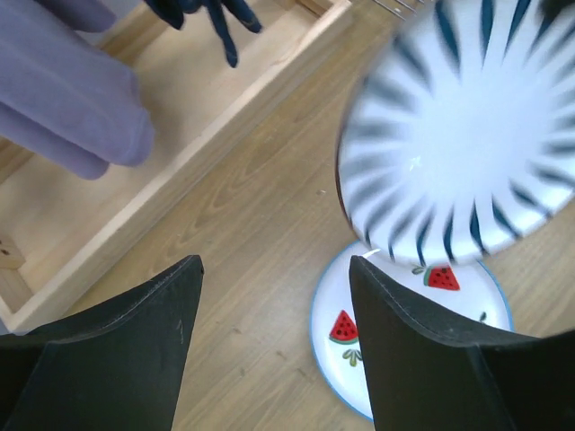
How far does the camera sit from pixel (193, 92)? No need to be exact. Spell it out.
Nineteen inches
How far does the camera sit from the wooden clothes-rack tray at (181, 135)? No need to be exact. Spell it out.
Nineteen inches
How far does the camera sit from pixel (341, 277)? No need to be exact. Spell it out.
Sixteen inches
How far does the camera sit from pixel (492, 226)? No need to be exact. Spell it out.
Eleven inches
